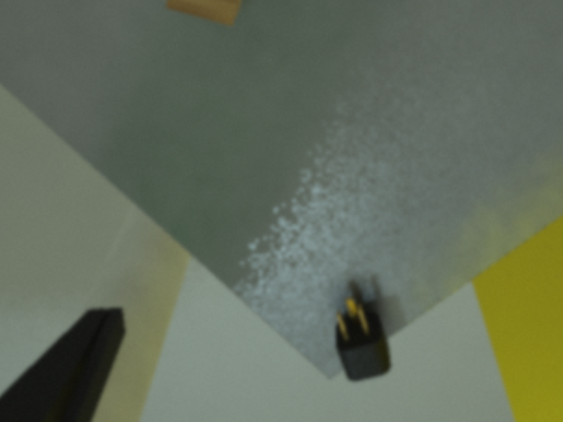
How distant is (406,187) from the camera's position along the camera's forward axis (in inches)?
17.01

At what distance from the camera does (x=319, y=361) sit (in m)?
0.492

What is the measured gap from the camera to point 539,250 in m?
0.941

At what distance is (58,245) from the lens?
4.539ft

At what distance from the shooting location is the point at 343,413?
60.29 inches

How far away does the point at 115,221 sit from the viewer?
1.355 m
